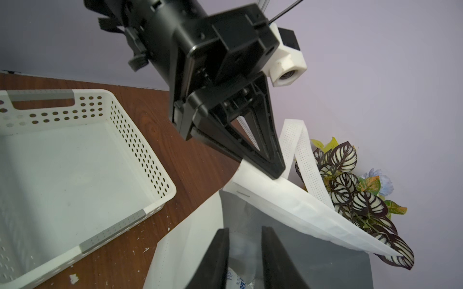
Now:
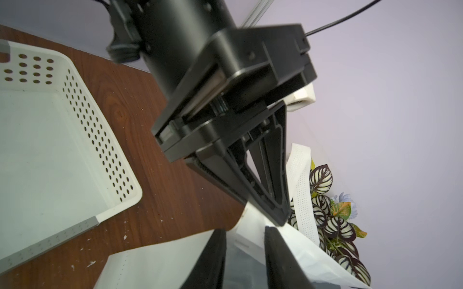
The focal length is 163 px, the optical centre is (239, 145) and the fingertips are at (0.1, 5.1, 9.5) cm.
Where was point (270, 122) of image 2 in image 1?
[250, 90]
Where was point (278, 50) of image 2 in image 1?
[230, 28]
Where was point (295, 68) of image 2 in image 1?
[248, 39]
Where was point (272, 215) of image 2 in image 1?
[265, 168]
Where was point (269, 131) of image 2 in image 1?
[252, 99]
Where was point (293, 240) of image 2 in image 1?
[289, 191]
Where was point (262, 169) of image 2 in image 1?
[257, 134]
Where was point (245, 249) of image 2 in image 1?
[247, 199]
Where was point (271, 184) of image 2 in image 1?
[265, 146]
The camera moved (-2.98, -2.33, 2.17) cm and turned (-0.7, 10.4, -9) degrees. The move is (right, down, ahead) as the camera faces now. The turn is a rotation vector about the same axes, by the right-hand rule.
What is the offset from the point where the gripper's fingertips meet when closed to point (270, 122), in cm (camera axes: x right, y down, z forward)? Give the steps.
Same point in image 1: (250, 90)
Lens distortion: small
Without the rotation = (250, 90) rotated by (0.7, -10.4, 9) degrees = (229, 88)
Shift in x = 229 - 270 = -41 px
Pixels from centre = 229 - 239 = -10 px
Depth = (focal length * move right - pixels from centre * move ahead) / shift = (163 * (-2.98) - (-10) * 2.17) / (-41) = (-485.74 - (-21.7)) / (-41) = -464.04 / (-41) = 11.3 cm
Right of the camera = (x - centre x) * depth / focal length = (270 - 239) * 11.3 / 163 = 2.1 cm
Down from the camera = (y - centre y) * depth / focal length = (122 - 145) * 11.3 / 163 = -1.6 cm
Offset = (right, down, depth) - fingertips = (2.1, -1.6, 11.3) - (0.1, 5.1, 9.5) = (2.0, -6.7, 1.8) cm
Is that point where the fingertips would close? no
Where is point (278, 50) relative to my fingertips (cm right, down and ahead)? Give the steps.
Same point in image 1: (230, 28)
Lens distortion: small
Without the rotation = (230, 28) rotated by (0.7, -10.4, 9) degrees = (219, 21)
Shift in x = 219 - 278 = -59 px
Pixels from centre = 219 - 239 = -20 px
Depth = (focal length * move right - pixels from centre * move ahead) / shift = (163 * (-2.98) - (-20) * 2.17) / (-59) = (-485.74 - (-43.4)) / (-59) = -442.34 / (-59) = 7.5 cm
Right of the camera ~ 1.8 cm
Down from the camera ~ -4.1 cm
Offset = (right, down, depth) - fingertips = (1.8, -4.1, 7.5) - (0.1, 5.1, 9.5) = (1.7, -9.2, -2.0) cm
Is that point where the fingertips would close? no
